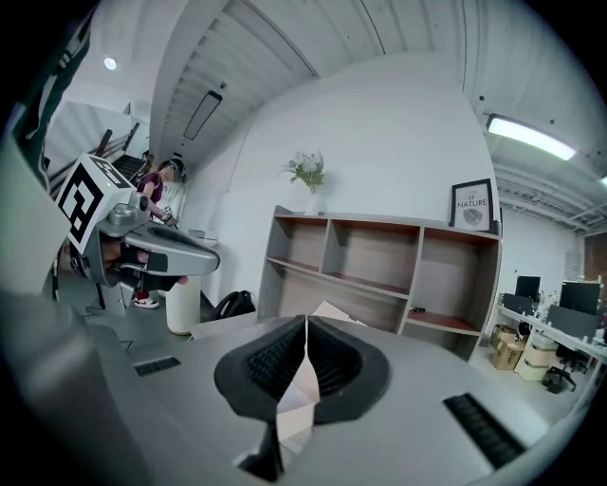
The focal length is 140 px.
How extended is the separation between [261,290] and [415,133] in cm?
112.4

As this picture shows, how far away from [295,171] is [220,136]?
291.6cm

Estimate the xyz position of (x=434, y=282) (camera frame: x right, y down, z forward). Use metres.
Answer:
(0.473, 0.138, 0.414)

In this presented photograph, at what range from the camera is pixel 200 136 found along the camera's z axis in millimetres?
2116

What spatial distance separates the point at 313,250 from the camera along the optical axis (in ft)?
2.40

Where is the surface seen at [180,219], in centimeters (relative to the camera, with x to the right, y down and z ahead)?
(-342.1, -69.0, 311.9)

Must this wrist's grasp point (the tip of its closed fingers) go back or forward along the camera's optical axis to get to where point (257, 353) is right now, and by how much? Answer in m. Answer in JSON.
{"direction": "back", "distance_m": 0.049}

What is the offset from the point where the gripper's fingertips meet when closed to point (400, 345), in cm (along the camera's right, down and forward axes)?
(5.6, -0.1, -4.9)

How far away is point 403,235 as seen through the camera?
50.5cm

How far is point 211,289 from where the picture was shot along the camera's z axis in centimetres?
136.4

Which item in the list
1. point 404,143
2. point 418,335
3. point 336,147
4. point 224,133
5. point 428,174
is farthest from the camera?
point 224,133

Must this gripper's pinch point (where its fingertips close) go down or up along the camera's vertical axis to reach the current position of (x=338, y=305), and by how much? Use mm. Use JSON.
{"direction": "down", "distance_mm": 219}

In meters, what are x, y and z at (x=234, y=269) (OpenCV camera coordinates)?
(-0.613, 0.205, 1.136)

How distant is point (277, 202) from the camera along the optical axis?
936mm

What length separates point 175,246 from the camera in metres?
0.12

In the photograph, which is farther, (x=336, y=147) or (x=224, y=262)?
(x=224, y=262)

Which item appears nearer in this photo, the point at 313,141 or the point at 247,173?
the point at 313,141

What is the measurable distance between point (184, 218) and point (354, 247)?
386.6cm

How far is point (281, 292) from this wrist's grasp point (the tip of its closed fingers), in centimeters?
75.0

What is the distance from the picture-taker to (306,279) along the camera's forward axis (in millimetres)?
718

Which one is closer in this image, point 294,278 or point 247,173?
point 294,278

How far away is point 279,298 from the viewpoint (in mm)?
809

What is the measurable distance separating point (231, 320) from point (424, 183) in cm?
108.3

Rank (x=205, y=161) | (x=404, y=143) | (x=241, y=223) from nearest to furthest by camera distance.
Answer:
(x=404, y=143)
(x=241, y=223)
(x=205, y=161)

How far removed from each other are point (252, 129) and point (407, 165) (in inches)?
71.02

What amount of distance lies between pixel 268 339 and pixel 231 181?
1.77 metres

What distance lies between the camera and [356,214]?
62.6 cm
